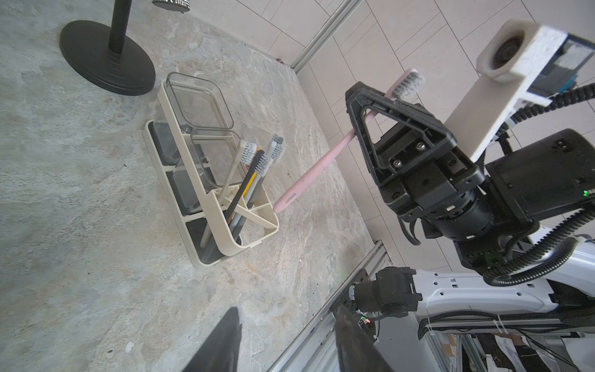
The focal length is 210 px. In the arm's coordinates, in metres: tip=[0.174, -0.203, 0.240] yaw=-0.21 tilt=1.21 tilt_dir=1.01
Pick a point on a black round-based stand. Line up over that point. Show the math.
Black round-based stand: pixel (100, 52)
Spot straight below the gripper: (152, 334)
Offset right in the picture ≈ -0.183 m
Offset up in the picture ≈ 0.321 m
Picture right, in the arm's axes = (cos(yaw), sin(yaw)) = (cos(-0.21), sin(-0.21)) = (0.978, -0.208)
Picture up, in the arm's axes = (-sin(yaw), cos(yaw)) = (0.208, 0.978)
Move = offset right * picture right + offset up * picture up = -0.183 * (0.978, -0.208) + 0.321 * (0.208, 0.978) = (-0.112, 0.352) m
Goal = tip + move = (0.174, -0.203) + (-0.112, 0.352) = (0.062, 0.149) m
Distance to move = sqrt((-0.112)^2 + 0.352^2) = 0.369 m
Already lined up (within 0.02 m)? 0.369 >= 0.02, so no
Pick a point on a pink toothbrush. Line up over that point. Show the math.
Pink toothbrush: pixel (410, 81)
Spot straight below the gripper: (152, 334)
Offset right in the picture ≈ 0.056 m
Offset up in the picture ≈ 0.148 m
Picture right, in the arm's axes = (cos(yaw), sin(yaw)) = (cos(-0.21), sin(-0.21)) = (0.978, -0.208)
Picture up, in the arm's axes = (-sin(yaw), cos(yaw)) = (0.208, 0.978)
Move = offset right * picture right + offset up * picture up = 0.056 * (0.978, -0.208) + 0.148 * (0.208, 0.978) = (0.086, 0.133) m
Goal = tip + move = (0.174, -0.203) + (0.086, 0.133) = (0.260, -0.070) m
Distance to move = sqrt(0.086^2 + 0.133^2) = 0.158 m
Already lined up (within 0.02 m)? 0.158 >= 0.02, so no
